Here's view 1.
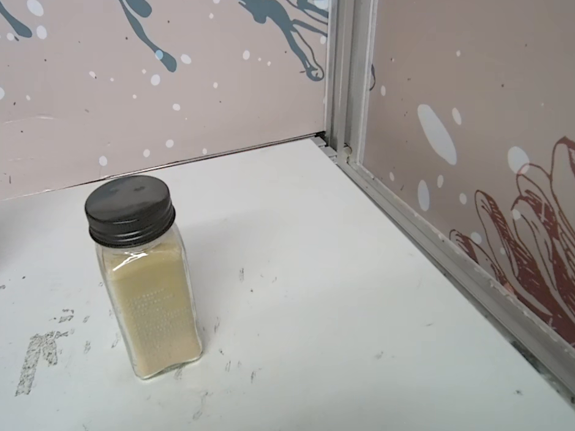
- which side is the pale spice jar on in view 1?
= left
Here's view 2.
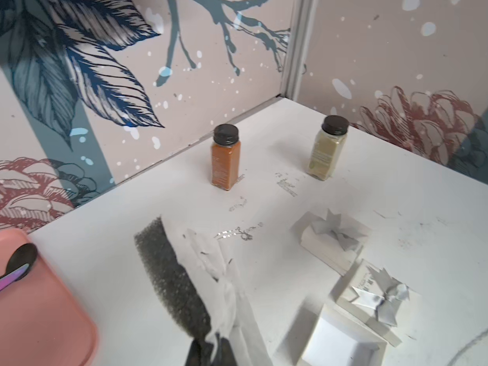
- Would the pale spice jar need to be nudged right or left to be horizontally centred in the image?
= left
